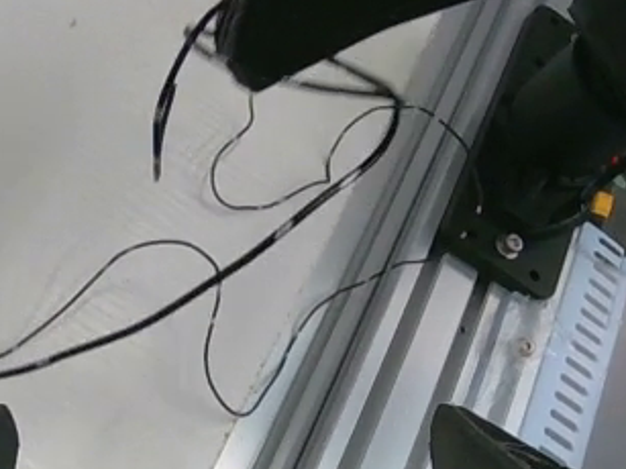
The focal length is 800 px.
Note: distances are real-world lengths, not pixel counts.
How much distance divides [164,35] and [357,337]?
0.582ft

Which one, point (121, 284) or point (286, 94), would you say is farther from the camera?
point (286, 94)

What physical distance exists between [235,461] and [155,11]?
0.748ft

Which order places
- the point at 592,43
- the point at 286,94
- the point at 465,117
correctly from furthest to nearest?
1. the point at 465,117
2. the point at 286,94
3. the point at 592,43

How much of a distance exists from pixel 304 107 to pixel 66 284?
0.536ft

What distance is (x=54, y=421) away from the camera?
0.986 feet

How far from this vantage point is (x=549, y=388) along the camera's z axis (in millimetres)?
416

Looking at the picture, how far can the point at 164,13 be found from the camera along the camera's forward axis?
0.41 m

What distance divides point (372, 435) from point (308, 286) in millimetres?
75

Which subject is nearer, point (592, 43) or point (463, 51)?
point (592, 43)

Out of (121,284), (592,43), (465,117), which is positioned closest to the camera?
(121,284)

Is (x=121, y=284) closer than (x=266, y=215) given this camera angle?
Yes

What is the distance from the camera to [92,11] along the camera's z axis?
15.54 inches

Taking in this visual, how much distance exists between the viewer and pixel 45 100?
0.36 m

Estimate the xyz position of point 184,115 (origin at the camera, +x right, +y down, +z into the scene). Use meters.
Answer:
(-0.062, -0.057, 0.391)

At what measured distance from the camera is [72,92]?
1.213ft

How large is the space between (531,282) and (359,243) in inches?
3.75

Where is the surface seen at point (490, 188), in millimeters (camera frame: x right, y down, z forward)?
(93, -23, 442)

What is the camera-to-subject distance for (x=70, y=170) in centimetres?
35.2

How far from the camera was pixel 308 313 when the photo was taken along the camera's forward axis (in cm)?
37.4

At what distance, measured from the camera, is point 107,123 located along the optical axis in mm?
371

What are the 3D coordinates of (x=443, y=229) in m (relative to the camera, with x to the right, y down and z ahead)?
(0.066, -0.002, 0.421)

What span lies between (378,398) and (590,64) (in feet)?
0.62
